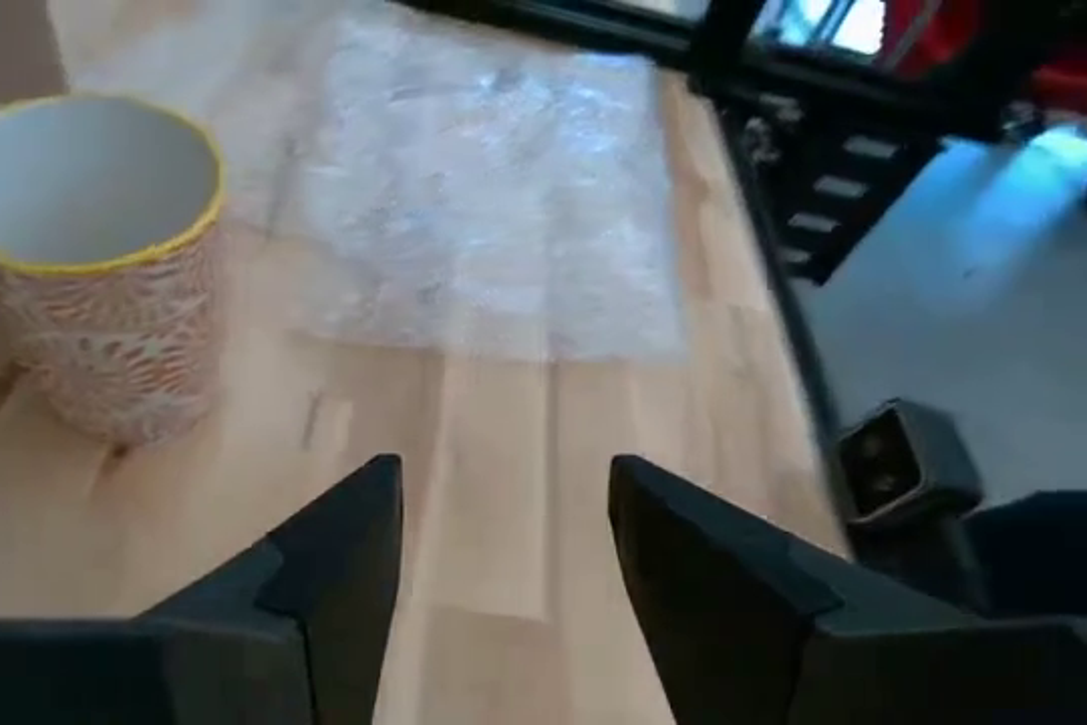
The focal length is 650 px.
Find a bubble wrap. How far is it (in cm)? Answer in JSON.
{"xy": [474, 202], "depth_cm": 37.1}
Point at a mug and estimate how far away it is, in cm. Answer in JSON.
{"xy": [97, 284], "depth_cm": 17.3}
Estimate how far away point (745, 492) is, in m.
0.29
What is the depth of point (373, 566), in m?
0.08
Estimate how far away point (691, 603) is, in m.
0.08
